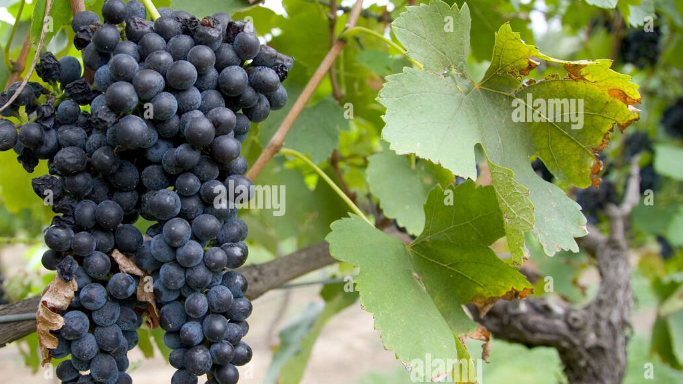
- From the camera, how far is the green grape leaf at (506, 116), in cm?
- 49.3 centimetres
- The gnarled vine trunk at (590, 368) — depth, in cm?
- 83.2 centimetres
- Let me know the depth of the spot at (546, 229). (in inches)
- 18.5 inches
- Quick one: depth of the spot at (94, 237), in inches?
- 17.0 inches
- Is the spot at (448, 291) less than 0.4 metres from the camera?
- no
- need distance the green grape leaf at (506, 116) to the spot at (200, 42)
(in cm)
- 18.5 centimetres
